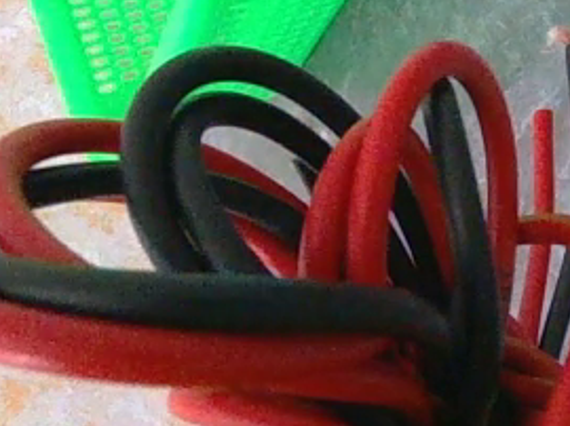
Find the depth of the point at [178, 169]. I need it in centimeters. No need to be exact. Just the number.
7
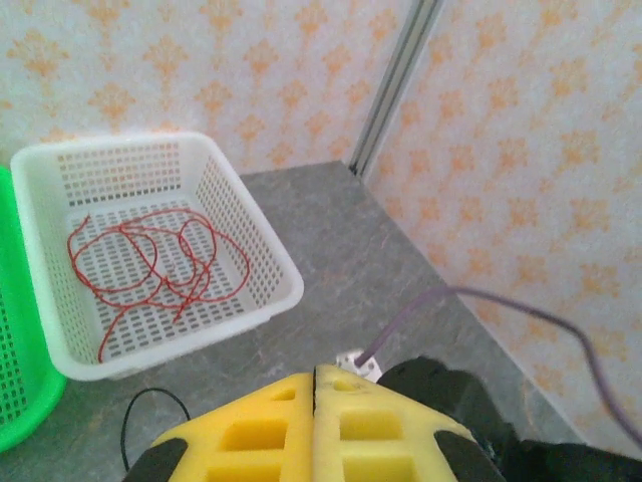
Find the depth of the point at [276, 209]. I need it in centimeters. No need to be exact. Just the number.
71
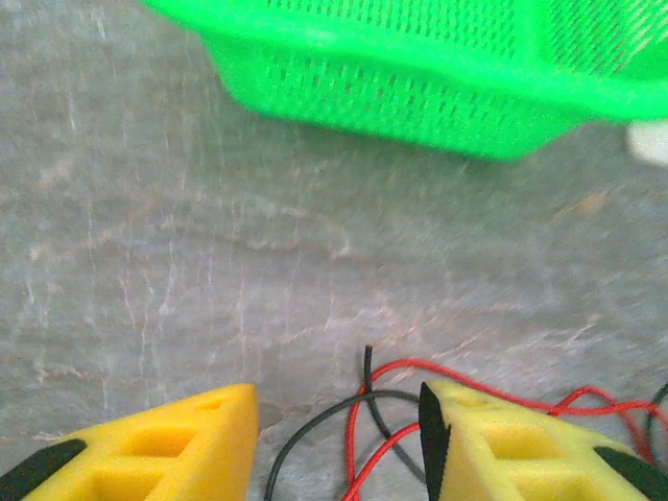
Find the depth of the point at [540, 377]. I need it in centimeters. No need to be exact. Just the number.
21
